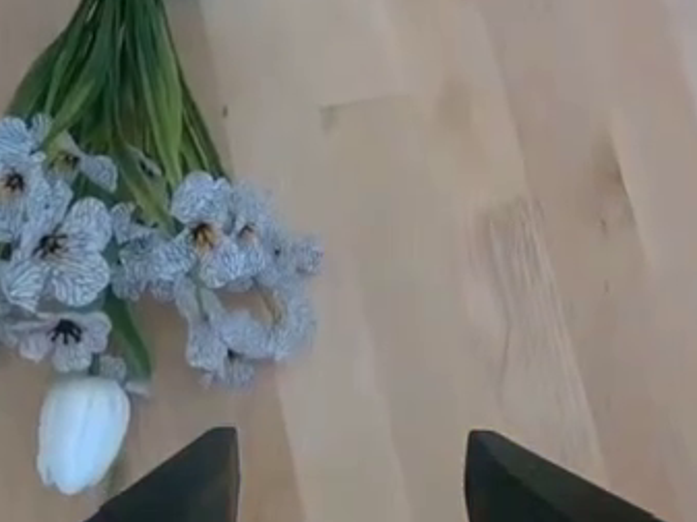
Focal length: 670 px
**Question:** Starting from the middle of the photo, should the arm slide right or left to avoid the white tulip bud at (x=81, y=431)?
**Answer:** Right

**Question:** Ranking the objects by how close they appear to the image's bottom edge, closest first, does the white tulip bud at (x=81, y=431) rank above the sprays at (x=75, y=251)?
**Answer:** Yes

